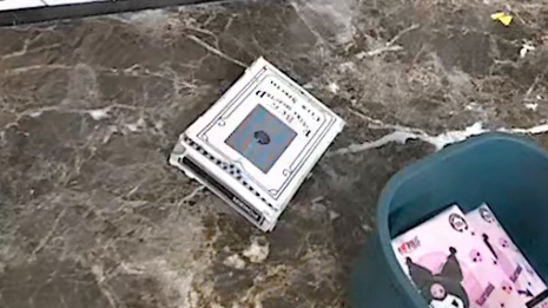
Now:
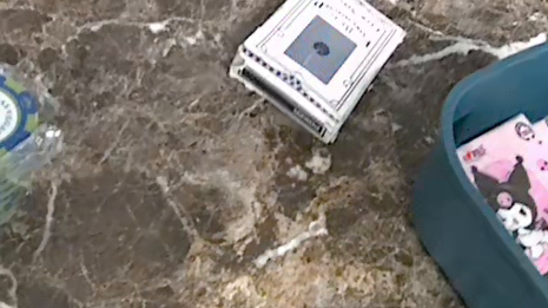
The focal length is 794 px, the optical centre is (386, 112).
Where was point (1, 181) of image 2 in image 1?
out of view
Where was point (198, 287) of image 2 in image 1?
out of view
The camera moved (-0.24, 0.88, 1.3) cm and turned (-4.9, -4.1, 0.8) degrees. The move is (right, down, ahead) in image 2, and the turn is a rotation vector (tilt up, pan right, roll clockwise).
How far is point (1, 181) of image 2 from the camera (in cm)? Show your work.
Same point in image 1: out of view, so can't triangulate
Depth by eye ≈ 30.3 cm
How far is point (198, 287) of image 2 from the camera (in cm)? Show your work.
Same point in image 1: out of view, so can't triangulate
Depth by eye ≈ 35.0 cm
